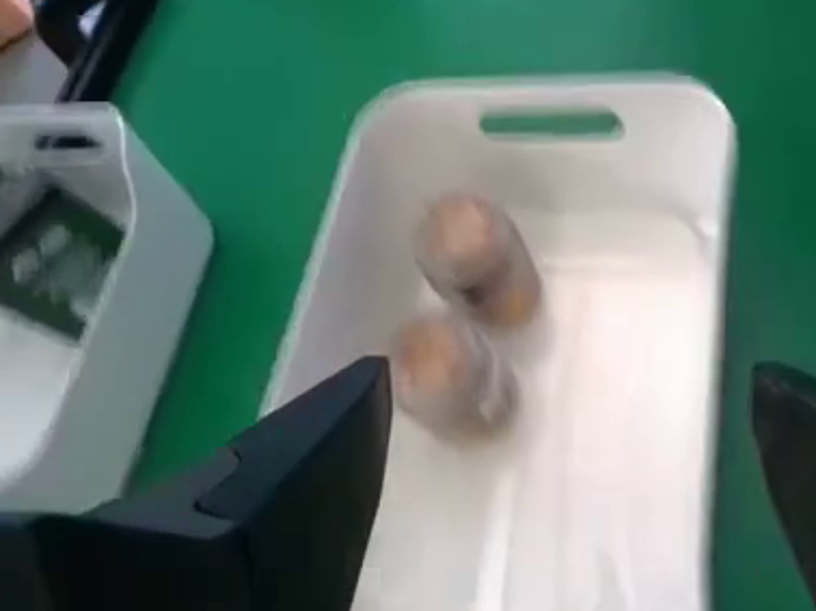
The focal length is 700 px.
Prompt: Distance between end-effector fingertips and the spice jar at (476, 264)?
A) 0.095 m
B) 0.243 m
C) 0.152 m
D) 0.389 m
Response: C)

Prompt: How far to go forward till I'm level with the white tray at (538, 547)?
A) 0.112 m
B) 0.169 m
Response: A)

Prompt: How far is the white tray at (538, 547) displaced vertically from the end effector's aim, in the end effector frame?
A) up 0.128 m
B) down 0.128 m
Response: B)

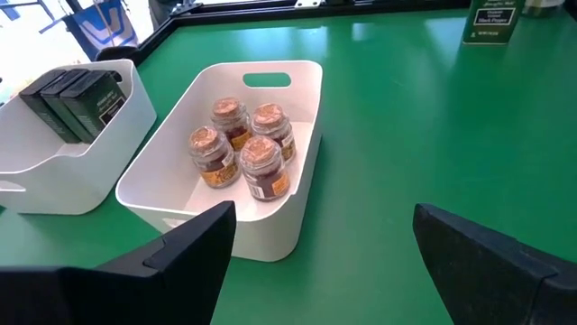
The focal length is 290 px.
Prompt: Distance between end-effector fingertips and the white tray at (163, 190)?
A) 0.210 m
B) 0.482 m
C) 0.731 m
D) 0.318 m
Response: A)

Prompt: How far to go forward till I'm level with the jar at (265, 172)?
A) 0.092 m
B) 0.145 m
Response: B)

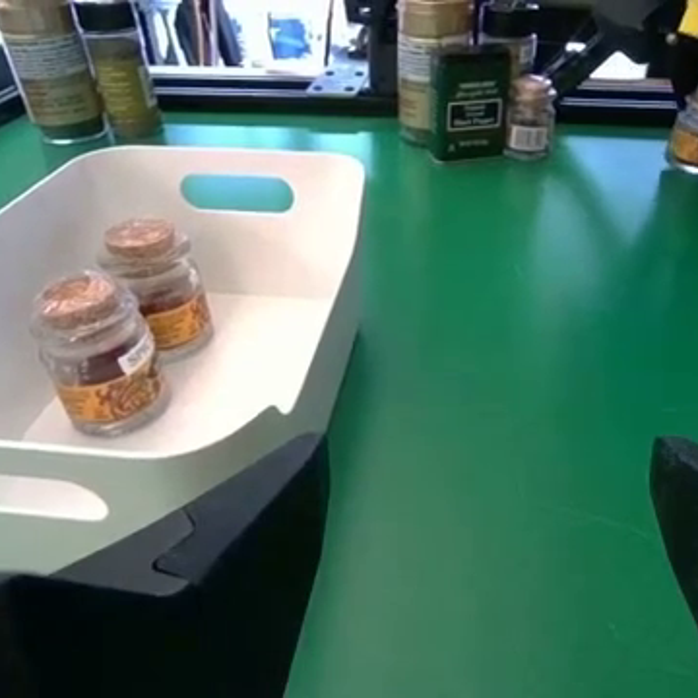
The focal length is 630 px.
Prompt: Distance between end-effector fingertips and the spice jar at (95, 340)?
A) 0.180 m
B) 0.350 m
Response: A)

